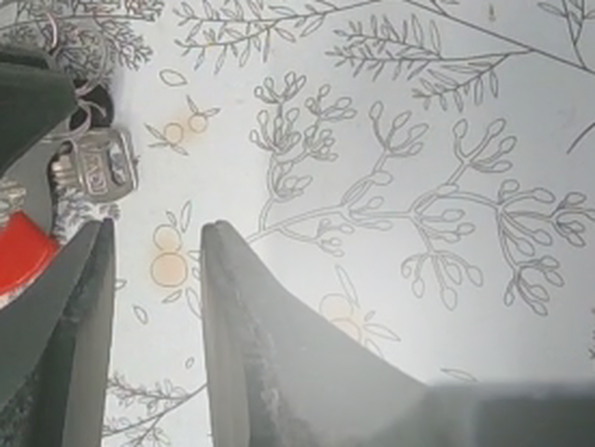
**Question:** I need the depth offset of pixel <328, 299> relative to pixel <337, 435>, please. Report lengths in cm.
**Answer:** ~21.6cm.

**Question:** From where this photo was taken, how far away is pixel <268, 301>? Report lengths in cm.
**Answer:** ~10.7cm.

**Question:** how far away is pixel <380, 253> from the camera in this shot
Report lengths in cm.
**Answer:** ~25.4cm.

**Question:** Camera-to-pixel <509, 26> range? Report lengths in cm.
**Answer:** ~23.8cm.

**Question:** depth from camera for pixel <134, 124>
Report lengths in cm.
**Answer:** ~27.0cm.

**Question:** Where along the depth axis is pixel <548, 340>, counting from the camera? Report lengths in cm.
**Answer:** ~24.4cm.

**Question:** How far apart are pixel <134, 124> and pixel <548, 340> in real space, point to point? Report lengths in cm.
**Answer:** ~13.7cm.

